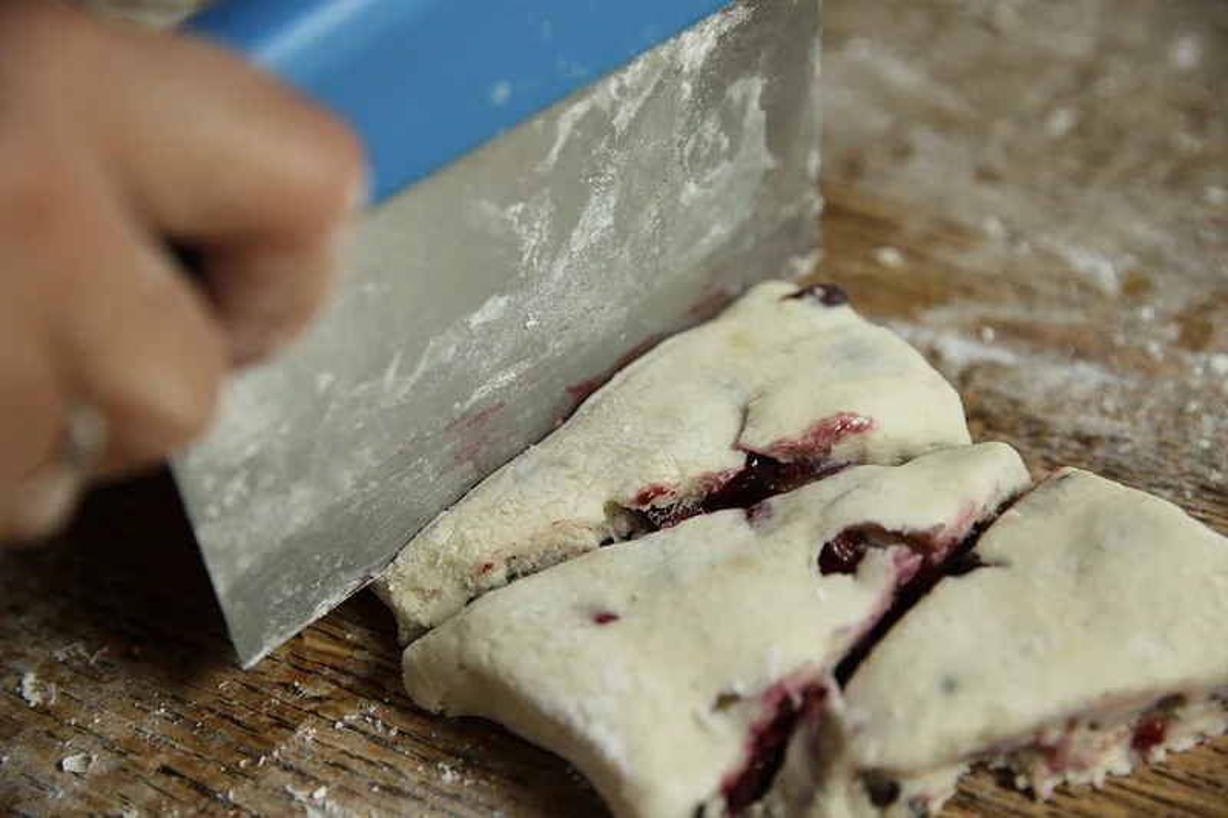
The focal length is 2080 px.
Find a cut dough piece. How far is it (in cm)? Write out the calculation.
Location: (688, 444)
Opposite edges: (375, 587), (909, 347)
Apparent size = √((909 − 375)² + (587 − 347)²) = 585 px
Real size ≈ 10.3 cm
Distance = focal length × real size ÷ apparent size = 2080 × 10.3 ÷ 585 = 36.6 cm
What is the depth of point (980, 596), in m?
0.339
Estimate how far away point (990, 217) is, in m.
0.458
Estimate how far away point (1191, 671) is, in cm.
33.2
